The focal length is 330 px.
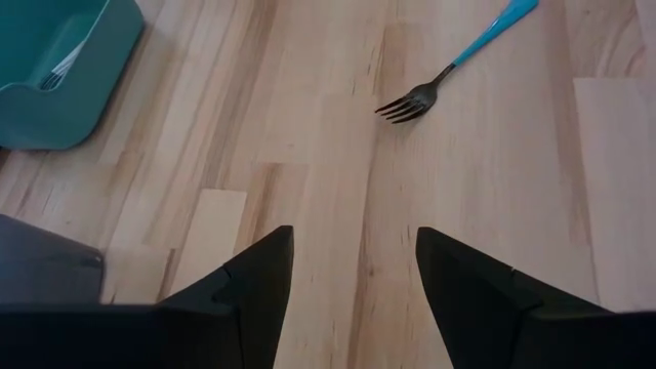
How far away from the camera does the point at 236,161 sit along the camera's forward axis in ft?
0.895

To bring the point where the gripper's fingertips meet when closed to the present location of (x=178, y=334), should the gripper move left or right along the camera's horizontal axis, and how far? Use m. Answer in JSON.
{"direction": "left", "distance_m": 0.028}

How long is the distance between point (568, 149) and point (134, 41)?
0.409 metres

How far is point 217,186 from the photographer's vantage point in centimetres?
26.8

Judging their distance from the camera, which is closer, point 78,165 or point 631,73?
point 631,73

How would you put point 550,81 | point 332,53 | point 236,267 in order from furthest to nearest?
point 332,53 > point 550,81 > point 236,267

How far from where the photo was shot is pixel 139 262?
257mm

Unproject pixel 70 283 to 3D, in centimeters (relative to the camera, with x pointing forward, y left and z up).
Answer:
(23.1, 18.3, -6.7)

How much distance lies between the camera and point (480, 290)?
0.070 metres

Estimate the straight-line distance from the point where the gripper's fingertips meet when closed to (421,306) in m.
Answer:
0.118

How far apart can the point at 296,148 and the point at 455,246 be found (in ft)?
0.630

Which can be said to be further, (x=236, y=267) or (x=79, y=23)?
(x=79, y=23)

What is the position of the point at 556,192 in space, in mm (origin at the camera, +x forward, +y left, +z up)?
(211, -145, -3)

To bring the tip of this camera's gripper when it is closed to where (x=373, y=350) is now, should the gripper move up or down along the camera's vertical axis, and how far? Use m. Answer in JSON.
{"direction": "down", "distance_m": 0.079}

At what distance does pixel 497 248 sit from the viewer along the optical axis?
20.6 cm

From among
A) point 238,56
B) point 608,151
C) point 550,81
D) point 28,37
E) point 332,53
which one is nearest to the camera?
point 608,151

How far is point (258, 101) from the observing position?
0.291 m

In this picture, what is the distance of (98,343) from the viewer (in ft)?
0.114

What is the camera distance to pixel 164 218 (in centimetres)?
26.7

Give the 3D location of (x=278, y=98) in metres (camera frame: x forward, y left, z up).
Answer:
(0.287, 0.045, 0.077)

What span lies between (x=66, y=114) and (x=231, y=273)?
1.008 ft

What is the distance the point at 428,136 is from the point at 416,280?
103 millimetres

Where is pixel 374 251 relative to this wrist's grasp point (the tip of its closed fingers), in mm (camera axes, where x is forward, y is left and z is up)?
(113, -20, -24)

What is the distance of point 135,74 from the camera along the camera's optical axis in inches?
13.35

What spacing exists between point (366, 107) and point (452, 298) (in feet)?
0.672

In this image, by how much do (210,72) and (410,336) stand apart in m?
0.284

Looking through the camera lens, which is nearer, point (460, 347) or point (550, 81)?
point (460, 347)
